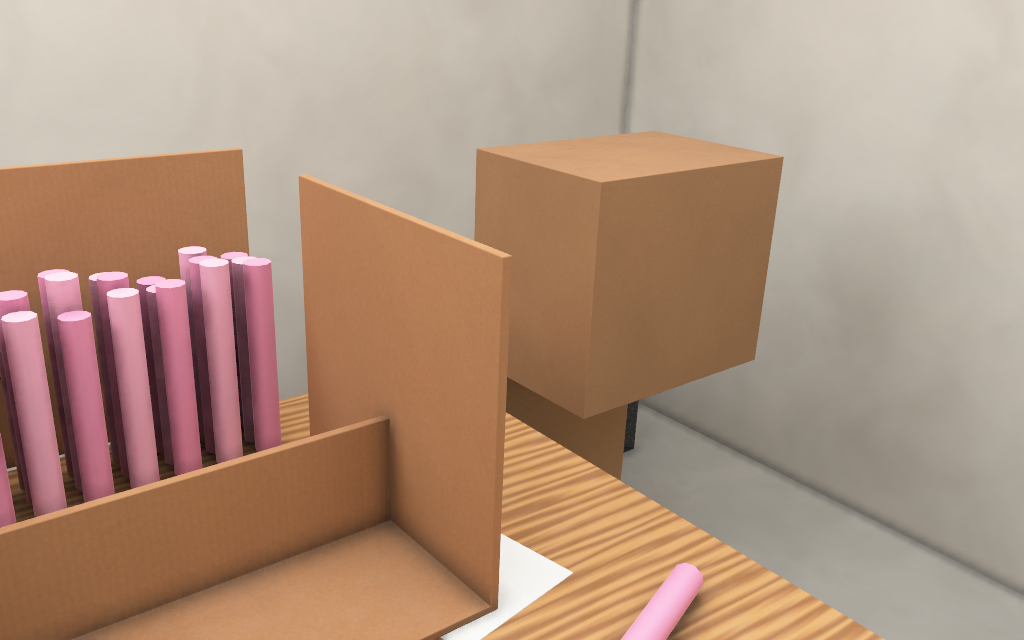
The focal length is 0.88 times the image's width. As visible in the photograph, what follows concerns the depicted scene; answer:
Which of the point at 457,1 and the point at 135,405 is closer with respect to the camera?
the point at 135,405

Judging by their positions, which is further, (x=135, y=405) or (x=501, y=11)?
(x=501, y=11)

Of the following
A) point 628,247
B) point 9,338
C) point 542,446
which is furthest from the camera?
point 628,247

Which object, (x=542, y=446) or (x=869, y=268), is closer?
(x=542, y=446)

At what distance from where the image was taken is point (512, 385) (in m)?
2.15

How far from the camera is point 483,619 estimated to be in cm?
116.1

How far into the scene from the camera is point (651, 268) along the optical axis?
1.81m

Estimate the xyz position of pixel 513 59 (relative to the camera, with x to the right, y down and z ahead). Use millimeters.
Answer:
(5, -832, 2903)

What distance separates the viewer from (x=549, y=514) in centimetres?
139.7

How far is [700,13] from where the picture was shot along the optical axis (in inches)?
115.90

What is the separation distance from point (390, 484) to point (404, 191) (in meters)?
1.61

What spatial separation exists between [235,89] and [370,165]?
463 millimetres

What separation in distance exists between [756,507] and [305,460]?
197.1 cm

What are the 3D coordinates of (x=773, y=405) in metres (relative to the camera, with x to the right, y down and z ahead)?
(0.868, 0.284, 3.017)

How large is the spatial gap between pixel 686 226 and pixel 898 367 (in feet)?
3.80

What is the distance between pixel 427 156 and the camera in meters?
2.81

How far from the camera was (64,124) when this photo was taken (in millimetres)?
2142

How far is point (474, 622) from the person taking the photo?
3.790 ft

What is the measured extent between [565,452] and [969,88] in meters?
1.55

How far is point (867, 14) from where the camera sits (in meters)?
2.51

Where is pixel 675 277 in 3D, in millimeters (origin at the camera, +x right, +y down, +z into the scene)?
(335, -87, 1862)

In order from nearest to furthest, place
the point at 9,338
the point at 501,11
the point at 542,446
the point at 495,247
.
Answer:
1. the point at 9,338
2. the point at 542,446
3. the point at 495,247
4. the point at 501,11

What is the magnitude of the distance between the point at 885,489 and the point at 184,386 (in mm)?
2162
